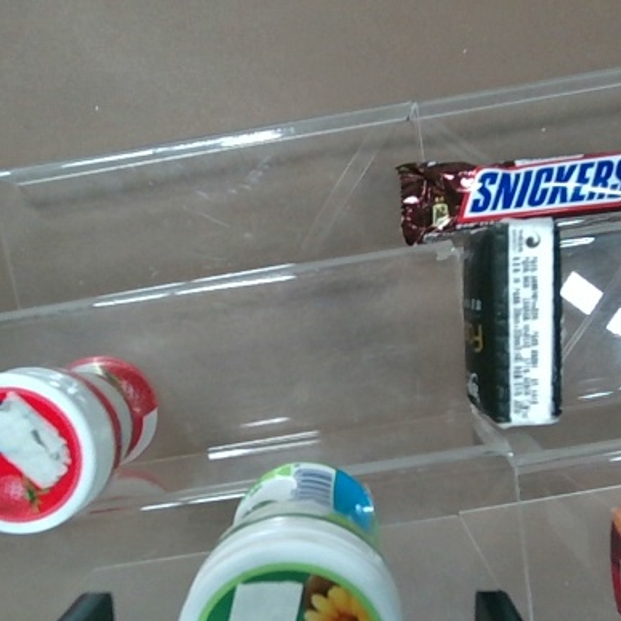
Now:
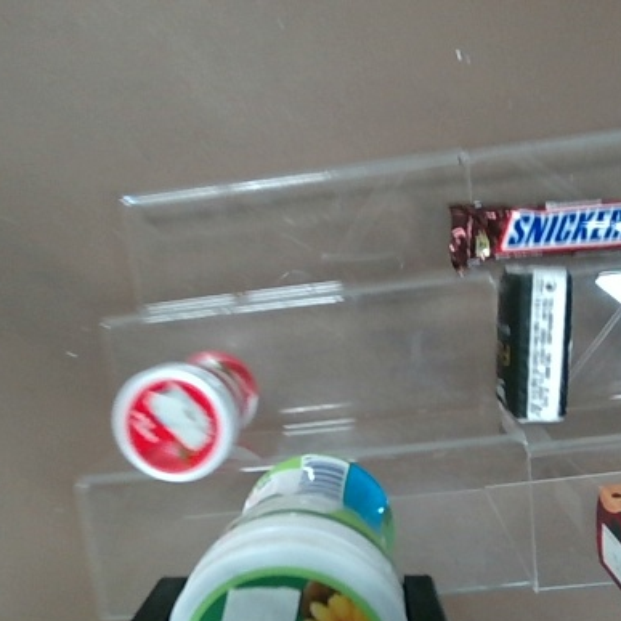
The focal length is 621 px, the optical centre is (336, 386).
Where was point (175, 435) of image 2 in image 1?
[17, 467]
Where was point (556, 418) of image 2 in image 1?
[548, 419]
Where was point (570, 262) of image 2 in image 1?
hidden
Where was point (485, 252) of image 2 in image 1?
[443, 222]
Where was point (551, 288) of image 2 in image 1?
[533, 243]
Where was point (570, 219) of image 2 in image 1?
[546, 175]
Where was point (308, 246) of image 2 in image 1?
[229, 226]
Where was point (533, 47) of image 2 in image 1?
out of view
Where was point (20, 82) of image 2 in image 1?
out of view
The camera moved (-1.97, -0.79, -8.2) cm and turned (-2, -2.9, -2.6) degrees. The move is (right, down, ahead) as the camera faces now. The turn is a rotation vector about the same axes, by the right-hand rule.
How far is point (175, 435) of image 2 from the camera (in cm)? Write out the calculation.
Match in image 1: (17, 467)
Lens distortion: small
Corrected for the turn = (17, 467) rotated by (2, 2.9, 2.6) degrees = (54, 430)
Shift in x = 54 − 175 = -121 px
Pixels from centre = 54 − 336 = -282 px
Depth = (focal length × move right − pixels from centre × move ahead) / shift = (621 × (-1.97) − (-282) × (-8.2)) / (-121) = (-1223.37 − 2312.4) / (-121) = -3535.77 / (-121) = 29.2 cm
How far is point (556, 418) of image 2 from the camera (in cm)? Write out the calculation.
Match in image 1: (548, 419)
Lens distortion: small
Corrected for the turn = (548, 419) rotated by (2, 2.9, 2.6) degrees = (582, 408)
Shift in x = 582 − 556 = 26 px
Pixels from centre = 582 − 336 = 246 px
Depth = (focal length × move right − pixels from centre × move ahead) / shift = (621 × (-1.97) − 246 × (-8.2)) / 26 = (-1223.37 − (-2017.2)) / 26 = 793.83 / 26 = 30.5 cm
